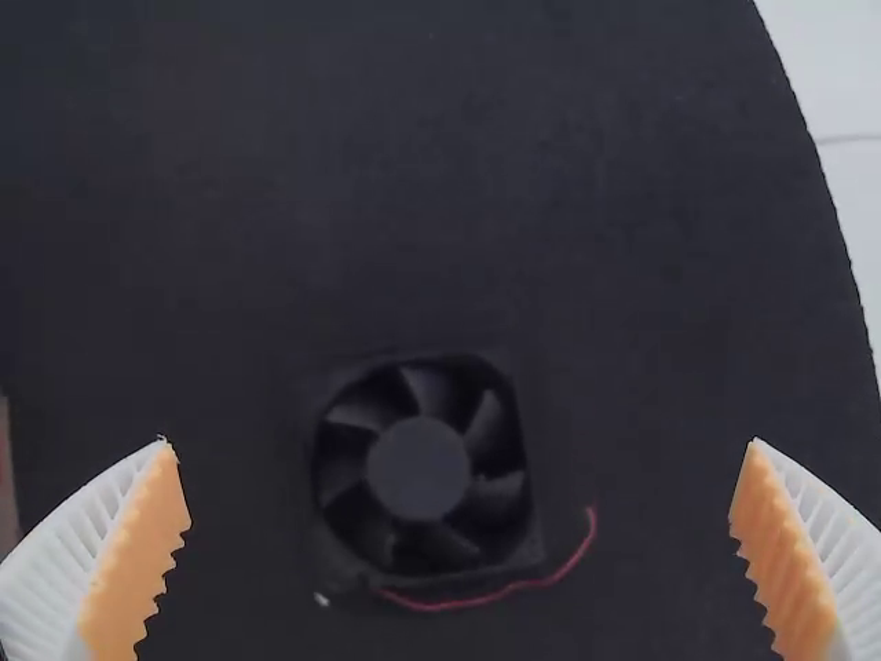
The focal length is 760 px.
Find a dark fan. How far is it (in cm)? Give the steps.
Pixel: (420, 481)
Edges: (314, 483), (524, 456)
Size in pixels = √((524 - 314)² + (483 - 456)²) = 212 px
Real size ≈ 8.9 cm
Depth = focal length × real size / size in pixels = 760 × 8.9 / 212 = 31.9 cm
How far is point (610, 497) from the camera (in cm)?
32.5
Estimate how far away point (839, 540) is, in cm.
9.9
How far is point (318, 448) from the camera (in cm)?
31.7
